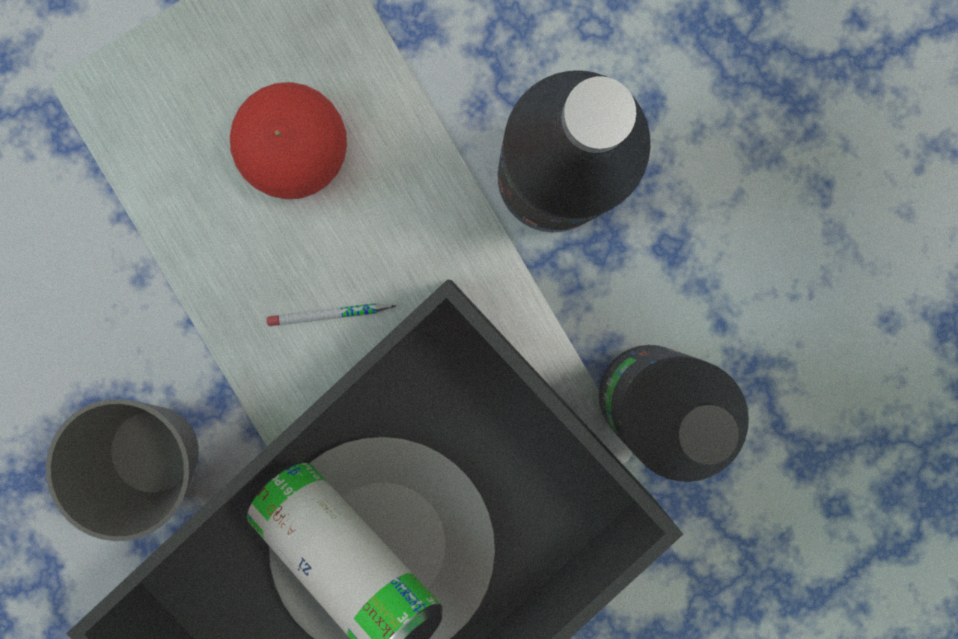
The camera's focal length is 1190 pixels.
Compared with the bottle seen at x=572, y=150, is the cup seen at x=120, y=468 closer to the camera?
no
Range to the can seen at x=340, y=557? (Unit: m)
It's roughly 0.708m from the lens.
Looking at this photo, what's the depth of pixel x=90, y=427? (Unit: m)
Its depth is about 0.756m.
Compute the depth of pixel x=811, y=614 in camera coordinates. (Unit: m)
That's 0.808m.
depth of pixel x=534, y=592
(Unit: m)
It's 0.800m away.
quick q: pixel x=256, y=554 under 0.4m from the cam?
no
